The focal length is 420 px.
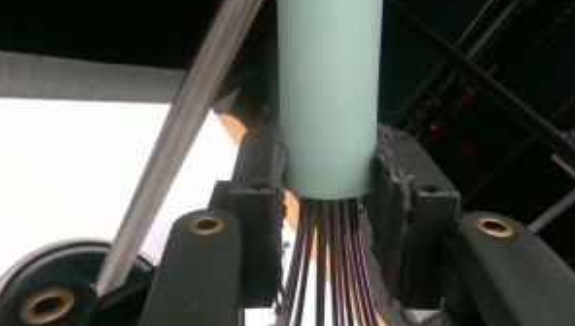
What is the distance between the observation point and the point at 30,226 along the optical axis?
1.187ft

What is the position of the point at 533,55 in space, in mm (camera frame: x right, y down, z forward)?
(1055, -464, 1793)

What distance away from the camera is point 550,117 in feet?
4.57

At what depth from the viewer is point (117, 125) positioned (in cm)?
50.2

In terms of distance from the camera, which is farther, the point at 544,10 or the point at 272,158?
the point at 544,10

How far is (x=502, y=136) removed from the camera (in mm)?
1648

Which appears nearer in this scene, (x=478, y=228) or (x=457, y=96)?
(x=478, y=228)

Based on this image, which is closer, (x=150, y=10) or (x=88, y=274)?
(x=88, y=274)

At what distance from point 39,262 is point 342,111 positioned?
0.34m

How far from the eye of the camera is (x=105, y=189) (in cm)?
42.9

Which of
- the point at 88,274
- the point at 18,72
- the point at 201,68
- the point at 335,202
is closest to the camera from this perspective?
the point at 335,202

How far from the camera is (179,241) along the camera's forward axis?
6.8cm

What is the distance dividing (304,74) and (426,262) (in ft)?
0.14

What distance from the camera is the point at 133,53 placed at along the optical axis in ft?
4.84

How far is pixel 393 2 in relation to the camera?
3.920 ft

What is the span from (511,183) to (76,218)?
195.4 cm

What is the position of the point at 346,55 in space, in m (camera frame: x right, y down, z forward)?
(0.012, -0.022, 0.085)

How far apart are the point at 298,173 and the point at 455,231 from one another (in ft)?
0.11

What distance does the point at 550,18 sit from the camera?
1754 millimetres

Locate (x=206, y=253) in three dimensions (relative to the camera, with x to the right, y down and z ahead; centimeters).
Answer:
(-1.2, 1.4, 6.5)

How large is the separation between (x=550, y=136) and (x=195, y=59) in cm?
97.1

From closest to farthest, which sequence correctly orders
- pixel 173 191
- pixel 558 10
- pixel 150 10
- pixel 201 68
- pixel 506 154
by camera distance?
1. pixel 201 68
2. pixel 173 191
3. pixel 150 10
4. pixel 506 154
5. pixel 558 10

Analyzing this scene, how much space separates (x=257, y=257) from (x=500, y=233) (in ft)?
0.14
